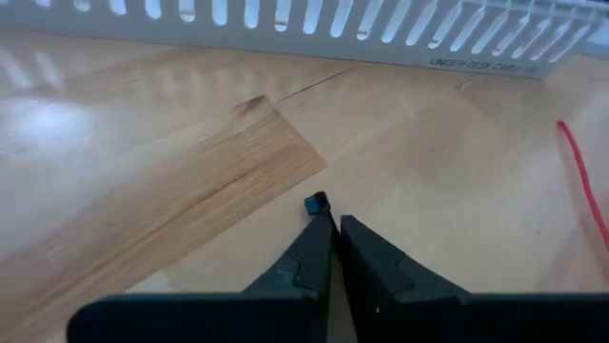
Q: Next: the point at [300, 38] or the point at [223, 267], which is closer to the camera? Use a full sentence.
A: The nearer to the camera, of the point at [300, 38] and the point at [223, 267], is the point at [223, 267].
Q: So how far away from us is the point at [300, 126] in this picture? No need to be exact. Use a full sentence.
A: The point at [300, 126] has a depth from the camera of 14 cm.
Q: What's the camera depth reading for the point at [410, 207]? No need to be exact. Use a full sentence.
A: The estimated depth of the point at [410, 207] from the camera is 12 cm.
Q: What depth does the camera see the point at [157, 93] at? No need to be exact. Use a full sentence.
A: The camera's distance to the point at [157, 93] comes out to 13 cm.
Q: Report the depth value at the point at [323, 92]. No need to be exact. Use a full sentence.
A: The distance between the lens and the point at [323, 92] is 15 cm.
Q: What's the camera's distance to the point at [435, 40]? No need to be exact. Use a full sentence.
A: The camera's distance to the point at [435, 40] comes out to 17 cm.
